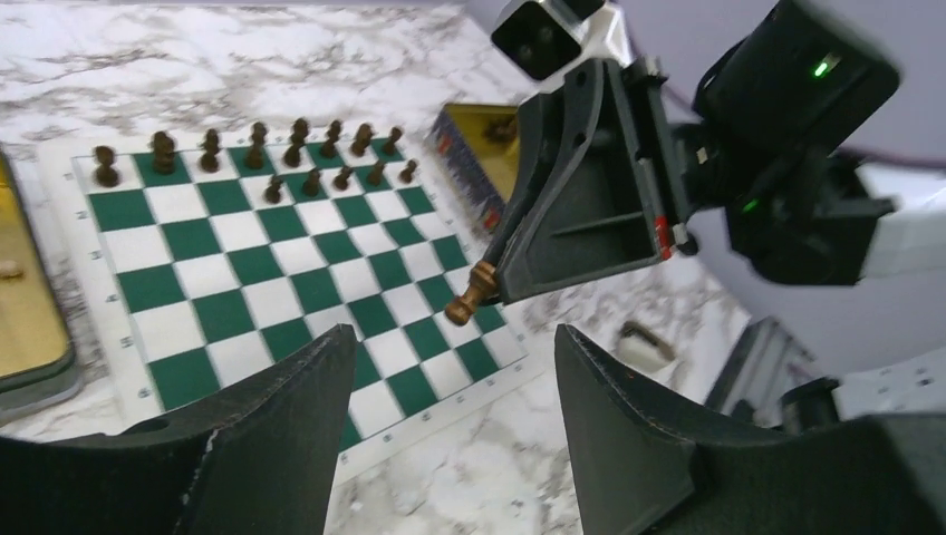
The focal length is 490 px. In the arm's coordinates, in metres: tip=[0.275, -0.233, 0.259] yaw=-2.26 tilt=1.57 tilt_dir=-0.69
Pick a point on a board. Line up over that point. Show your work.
Board: pixel (221, 273)
Spot straight below the gripper: (294, 513)
Offset right in the picture ≈ -0.095 m
Offset up in the picture ≈ 0.163 m
Picture right, in the arm's axes = (cos(yaw), sin(yaw)) = (cos(-2.26), sin(-2.26)) = (-0.636, -0.772)
Picture up, in the arm's axes = (-sin(yaw), cos(yaw)) = (0.772, -0.636)
Move = offset right × picture right + offset up × picture up = -0.095 × (-0.636, -0.772) + 0.163 × (0.772, -0.636) = (0.186, -0.030) m
Target = tip + move = (0.275, -0.233) + (0.186, -0.030) = (0.461, -0.263) m
Distance to move = √(0.186² + (-0.030)²) = 0.188 m
Already lined up (within 0.02 m)? 0.188 ≥ 0.02, so no
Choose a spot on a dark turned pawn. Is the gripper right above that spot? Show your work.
Dark turned pawn: pixel (339, 183)
Spot straight below the gripper: (294, 513)
Offset right in the picture ≈ -0.027 m, after correcting for the viewing angle (in raw pixels, the point is right of the landing spot)
Offset up in the picture ≈ 0.295 m
Picture right, in the arm's axes = (cos(yaw), sin(yaw)) = (cos(-2.26), sin(-2.26)) = (-0.636, -0.772)
Picture up, in the arm's axes = (-sin(yaw), cos(yaw)) = (0.772, -0.636)
Move = offset right × picture right + offset up × picture up = -0.027 × (-0.636, -0.772) + 0.295 × (0.772, -0.636) = (0.245, -0.167) m
Target = tip + move = (0.275, -0.233) + (0.245, -0.167) = (0.520, -0.400) m
Distance to move = √(0.245² + (-0.167)²) = 0.297 m
Lined up (within 0.02 m)? 0.297 ≥ 0.02, so no
